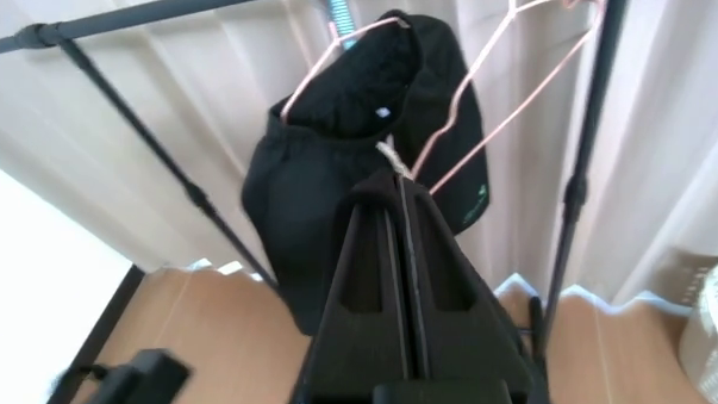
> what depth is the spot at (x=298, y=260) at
Roughly 2.0 ft
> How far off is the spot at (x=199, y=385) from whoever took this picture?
Roughly 4.8 ft
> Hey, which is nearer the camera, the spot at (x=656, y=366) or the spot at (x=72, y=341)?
The spot at (x=656, y=366)
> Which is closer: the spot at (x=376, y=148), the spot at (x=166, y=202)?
The spot at (x=376, y=148)
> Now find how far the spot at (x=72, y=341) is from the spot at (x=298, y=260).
Roughly 5.0 ft
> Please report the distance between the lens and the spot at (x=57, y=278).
Roughly 5.0 ft
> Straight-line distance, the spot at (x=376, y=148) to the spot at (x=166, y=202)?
Roughly 3.6 ft
